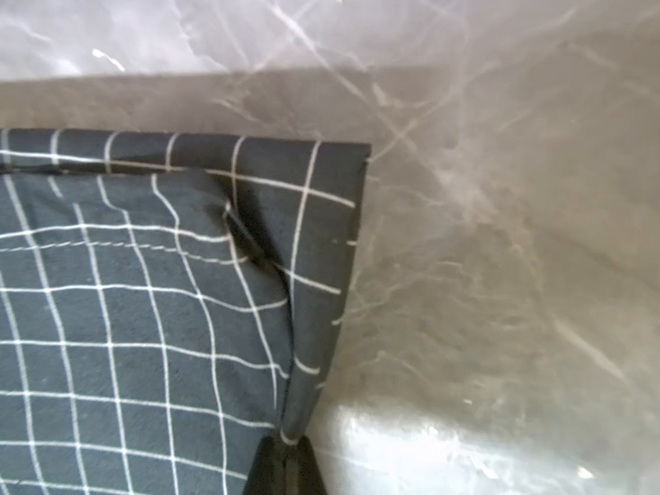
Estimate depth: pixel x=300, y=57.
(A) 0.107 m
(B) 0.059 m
(A)
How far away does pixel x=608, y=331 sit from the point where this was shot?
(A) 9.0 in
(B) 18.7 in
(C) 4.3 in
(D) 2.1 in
(C)
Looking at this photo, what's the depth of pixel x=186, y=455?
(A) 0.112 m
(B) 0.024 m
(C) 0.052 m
(A)
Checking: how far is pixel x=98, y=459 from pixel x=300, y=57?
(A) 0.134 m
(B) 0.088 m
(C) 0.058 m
(A)
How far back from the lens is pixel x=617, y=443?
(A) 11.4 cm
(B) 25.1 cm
(A)
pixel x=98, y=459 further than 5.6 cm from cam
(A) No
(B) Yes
(B)
